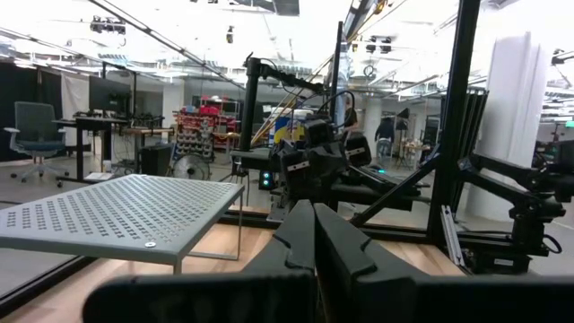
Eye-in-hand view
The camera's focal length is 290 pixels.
Find the depth of pixel (256, 36). (Unit: m)
Answer: It's 4.4 metres away.
Find the depth of pixel (420, 95). (Unit: m)
Answer: It's 4.3 metres away.
Find the depth of pixel (527, 147). (Unit: m)
Answer: It's 3.3 metres away.
Find the depth of pixel (400, 121). (Unit: m)
Answer: It's 4.2 metres away.
